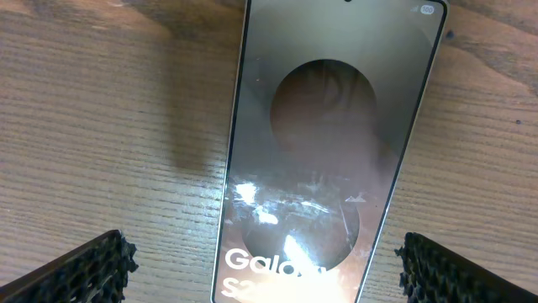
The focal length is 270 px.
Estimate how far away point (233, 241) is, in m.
0.135
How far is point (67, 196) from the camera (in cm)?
14.0
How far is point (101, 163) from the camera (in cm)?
13.5
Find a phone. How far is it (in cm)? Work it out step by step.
Pixel: (337, 57)
Endpoints: (230, 139), (401, 160)
Size in the image = √((401 − 230)² + (160 − 139)²) = 172 px
True size ≈ 7.7 cm
Distance = focal length × true size / size in the image = 270 × 7.7 / 172 = 12.1 cm
